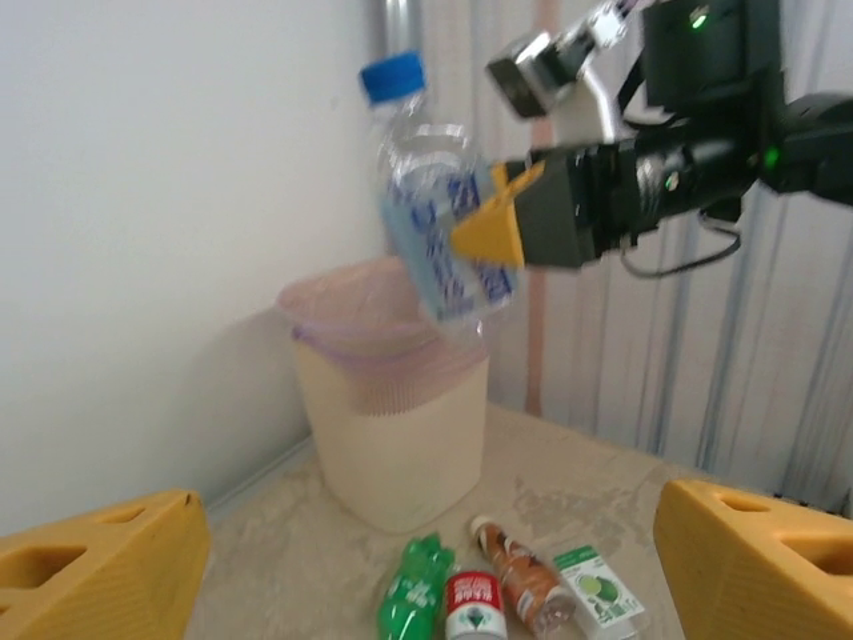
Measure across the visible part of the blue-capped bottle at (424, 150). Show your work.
Physical size: about 14.7 cm
Endpoints: (400, 55), (469, 324)
Size in pixels = sqrt((469 - 400)^2 + (324 - 55)^2) = 278 px
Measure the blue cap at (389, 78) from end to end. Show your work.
Physical size: about 3.0 cm
Endpoints: (365, 88), (421, 67)
Size in pixels = sqrt((421 - 365)^2 + (88 - 67)^2) = 60 px
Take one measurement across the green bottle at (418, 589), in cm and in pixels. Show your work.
Physical size: about 5.5 cm
Endpoints: (391, 581), (441, 596)
Size in pixels = sqrt((441 - 391)^2 + (596 - 581)^2) = 52 px
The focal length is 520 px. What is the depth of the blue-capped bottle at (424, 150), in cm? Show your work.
Distance = focal length * physical size / size in pixels = 520 * 14.7 / 278 = 27.5 cm
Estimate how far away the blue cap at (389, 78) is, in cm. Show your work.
Distance = focal length * physical size / size in pixels = 520 * 3.0 / 60 = 26.0 cm
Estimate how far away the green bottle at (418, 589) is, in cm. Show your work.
Distance = focal length * physical size / size in pixels = 520 * 5.5 / 52 = 55.0 cm
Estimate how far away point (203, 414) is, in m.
0.789
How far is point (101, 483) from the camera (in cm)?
68.9
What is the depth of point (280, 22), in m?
0.750
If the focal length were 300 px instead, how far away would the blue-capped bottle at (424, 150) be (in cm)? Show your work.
Distance = focal length * physical size / size in pixels = 300 * 14.7 / 278 = 15.9 cm
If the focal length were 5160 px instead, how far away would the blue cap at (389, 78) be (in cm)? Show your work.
Distance = focal length * physical size / size in pixels = 5160 * 3.0 / 60 = 258.0 cm
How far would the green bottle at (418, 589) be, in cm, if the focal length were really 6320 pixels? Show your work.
Distance = focal length * physical size / size in pixels = 6320 * 5.5 / 52 = 668.5 cm
